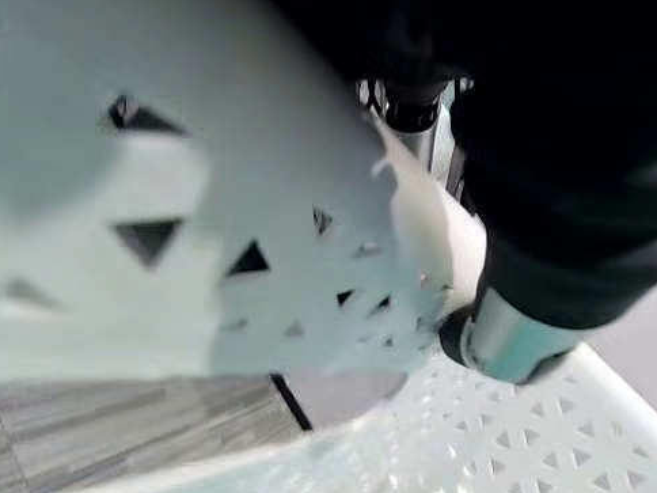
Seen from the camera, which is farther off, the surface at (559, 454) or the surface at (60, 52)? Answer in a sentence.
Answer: My answer is the surface at (559, 454).
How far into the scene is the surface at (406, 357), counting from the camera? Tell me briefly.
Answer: 10.3 cm.
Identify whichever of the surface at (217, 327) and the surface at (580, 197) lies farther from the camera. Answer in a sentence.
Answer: The farther one is the surface at (217, 327).
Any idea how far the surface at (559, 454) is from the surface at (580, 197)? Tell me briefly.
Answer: About 14.2 cm apart.
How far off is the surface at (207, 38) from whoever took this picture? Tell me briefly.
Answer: Roughly 4.4 cm from the viewpoint.
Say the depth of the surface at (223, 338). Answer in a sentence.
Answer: I'd say 6.7 cm.
